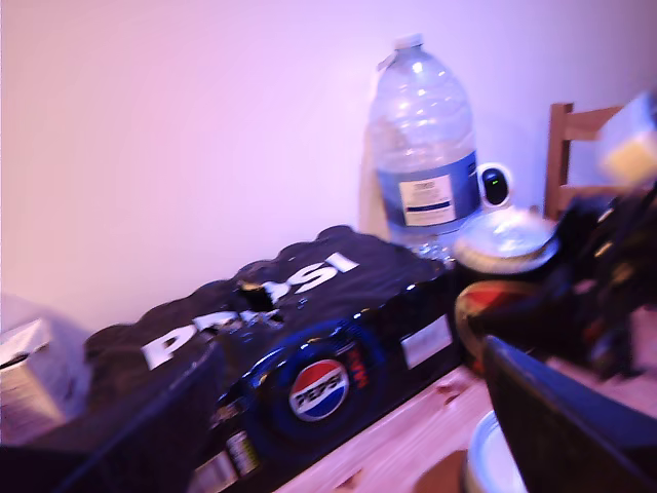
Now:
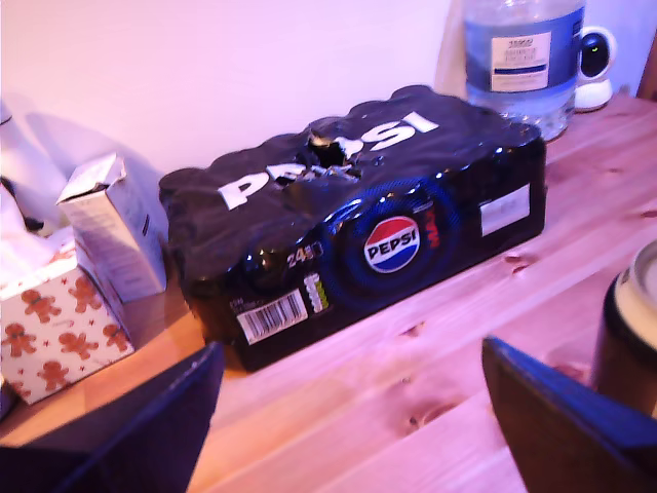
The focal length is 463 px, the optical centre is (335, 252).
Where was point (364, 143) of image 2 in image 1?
[290, 286]
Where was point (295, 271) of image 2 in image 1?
[217, 432]
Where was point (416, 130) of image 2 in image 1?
[338, 270]
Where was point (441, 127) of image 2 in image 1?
[361, 266]
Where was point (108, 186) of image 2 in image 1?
[27, 355]
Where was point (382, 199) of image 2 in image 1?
[304, 345]
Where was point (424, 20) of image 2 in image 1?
[340, 170]
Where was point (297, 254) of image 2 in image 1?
[218, 413]
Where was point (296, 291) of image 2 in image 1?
[220, 454]
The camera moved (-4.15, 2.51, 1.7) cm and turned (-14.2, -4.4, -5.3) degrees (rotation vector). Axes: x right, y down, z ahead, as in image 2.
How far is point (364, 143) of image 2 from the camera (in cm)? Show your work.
In image 1: (290, 286)
Lens distortion: small
Without the rotation = (290, 286) rotated by (14.2, 4.4, 5.3) degrees = (328, 168)
Shift in x = 328 - 364 = -36 px
Pixels from centre = 328 - 335 = -7 px
Depth = (focal length * move right - pixels from centre * move ahead) / shift = (463 * (-4.15) - (-7) * 1.7) / (-36) = (-1921.45 - (-11.9)) / (-36) = -1909.55 / (-36) = 53.0 cm
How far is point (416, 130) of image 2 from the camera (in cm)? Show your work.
In image 1: (338, 270)
Lens distortion: small
Without the rotation = (338, 270) rotated by (14.2, 4.4, 5.3) degrees = (378, 156)
Shift in x = 378 - 416 = -38 px
Pixels from centre = 378 - 335 = 43 px
Depth = (focal length * move right - pixels from centre * move ahead) / shift = (463 * (-4.15) - 43 * 1.7) / (-38) = (-1921.45 - 73.1) / (-38) = -1994.55 / (-38) = 52.5 cm
